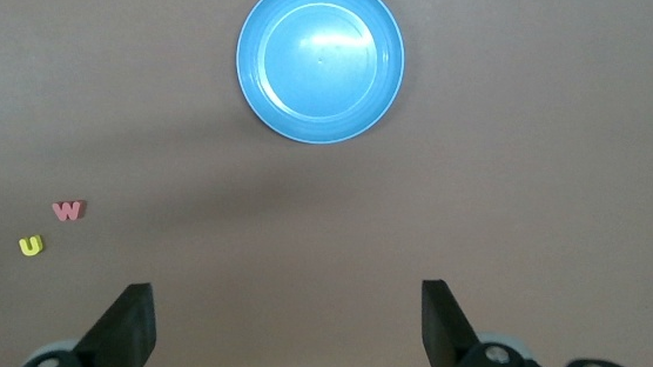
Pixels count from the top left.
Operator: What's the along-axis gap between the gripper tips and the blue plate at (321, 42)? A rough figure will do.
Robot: The blue plate at (321, 42) is 40 centimeters ahead.
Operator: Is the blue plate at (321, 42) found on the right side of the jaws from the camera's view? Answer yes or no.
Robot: yes
